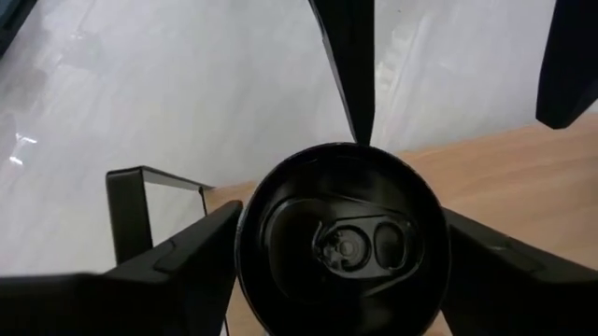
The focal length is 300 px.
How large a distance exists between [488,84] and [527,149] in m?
0.093

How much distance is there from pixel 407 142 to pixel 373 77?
0.753 ft

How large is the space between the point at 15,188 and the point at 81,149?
60 mm

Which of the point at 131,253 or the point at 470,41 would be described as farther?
the point at 470,41

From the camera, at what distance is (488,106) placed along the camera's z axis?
313 millimetres

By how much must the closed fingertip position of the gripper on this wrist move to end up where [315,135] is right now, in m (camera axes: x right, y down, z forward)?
(0.005, -0.050, 0.179)

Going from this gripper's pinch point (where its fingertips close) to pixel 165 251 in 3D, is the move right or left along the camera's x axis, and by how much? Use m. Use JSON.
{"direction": "left", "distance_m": 0.040}

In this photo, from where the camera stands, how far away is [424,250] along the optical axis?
8.3 centimetres

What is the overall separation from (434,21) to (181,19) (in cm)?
25.7

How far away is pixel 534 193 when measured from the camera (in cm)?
25.3

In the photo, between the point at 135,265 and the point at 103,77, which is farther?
the point at 103,77

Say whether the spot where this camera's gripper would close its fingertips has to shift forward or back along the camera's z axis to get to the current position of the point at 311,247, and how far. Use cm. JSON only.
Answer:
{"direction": "back", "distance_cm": 2.6}

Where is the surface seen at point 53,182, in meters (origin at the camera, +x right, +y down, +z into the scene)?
(-0.210, 0.012, 0.258)

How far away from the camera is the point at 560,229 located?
0.252 meters

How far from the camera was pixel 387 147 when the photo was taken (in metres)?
0.294

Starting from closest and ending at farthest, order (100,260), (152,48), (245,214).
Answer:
(245,214) → (100,260) → (152,48)

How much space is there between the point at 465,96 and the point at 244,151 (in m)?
0.233

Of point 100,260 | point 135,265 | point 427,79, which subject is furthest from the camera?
point 427,79

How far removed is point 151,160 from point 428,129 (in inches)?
10.41

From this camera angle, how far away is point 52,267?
249mm

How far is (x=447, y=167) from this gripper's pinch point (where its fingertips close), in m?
0.178

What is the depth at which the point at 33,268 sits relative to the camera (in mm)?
248

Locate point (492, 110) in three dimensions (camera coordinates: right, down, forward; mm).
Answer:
(202, -61, 313)

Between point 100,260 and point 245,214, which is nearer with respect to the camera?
point 245,214

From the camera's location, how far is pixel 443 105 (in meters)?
0.307

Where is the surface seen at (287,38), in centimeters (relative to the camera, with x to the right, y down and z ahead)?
(-1.1, -12.8, 29.8)

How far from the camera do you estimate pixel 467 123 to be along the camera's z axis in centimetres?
30.8
